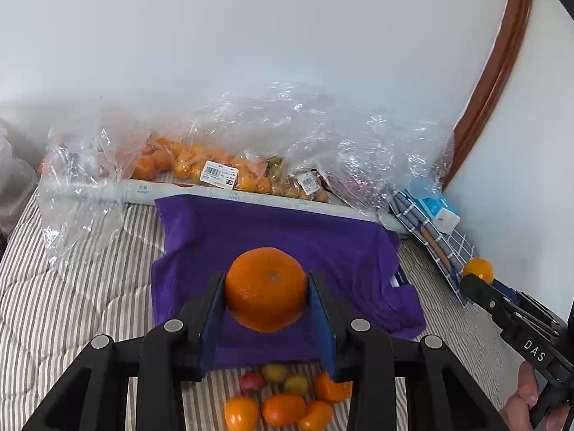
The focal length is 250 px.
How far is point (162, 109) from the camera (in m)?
0.387
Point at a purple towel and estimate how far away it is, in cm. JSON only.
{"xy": [270, 233], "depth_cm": 36.2}
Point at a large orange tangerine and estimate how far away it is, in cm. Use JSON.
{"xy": [266, 288], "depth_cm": 10.3}
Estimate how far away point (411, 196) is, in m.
0.462
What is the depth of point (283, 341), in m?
0.252
